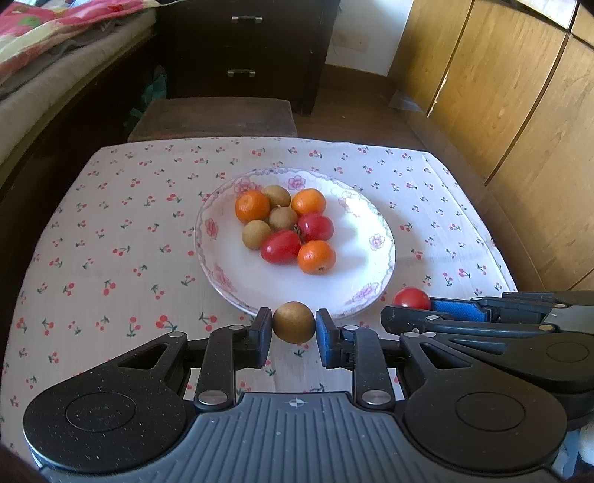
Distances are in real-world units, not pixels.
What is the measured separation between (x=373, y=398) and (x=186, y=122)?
0.465 meters

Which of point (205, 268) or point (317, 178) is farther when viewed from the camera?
point (317, 178)

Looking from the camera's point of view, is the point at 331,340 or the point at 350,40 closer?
the point at 331,340

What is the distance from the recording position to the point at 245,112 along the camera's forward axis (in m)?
0.437

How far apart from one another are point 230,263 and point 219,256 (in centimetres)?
1.2

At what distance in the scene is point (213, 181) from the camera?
0.325 meters

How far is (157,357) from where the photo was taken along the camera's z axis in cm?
8.2

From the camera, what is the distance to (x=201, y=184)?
31.8 centimetres

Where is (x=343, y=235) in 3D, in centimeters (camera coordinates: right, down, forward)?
(5.0, -1.6, 28.7)

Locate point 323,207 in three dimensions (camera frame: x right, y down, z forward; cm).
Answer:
(2.8, -4.5, 28.1)

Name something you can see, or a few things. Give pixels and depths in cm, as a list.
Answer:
- round brown fruit (293,321): 14.7 cm
- dark wooden stool (215,117): 41.7 cm
- white flowered plate (367,256): 26.7 cm

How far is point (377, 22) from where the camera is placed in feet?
3.063

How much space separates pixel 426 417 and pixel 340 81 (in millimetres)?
1432

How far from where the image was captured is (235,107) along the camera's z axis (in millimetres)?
445

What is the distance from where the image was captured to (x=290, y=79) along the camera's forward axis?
2.705ft

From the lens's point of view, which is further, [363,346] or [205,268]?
[205,268]

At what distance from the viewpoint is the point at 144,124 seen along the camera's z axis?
385 millimetres

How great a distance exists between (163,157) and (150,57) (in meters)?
0.556
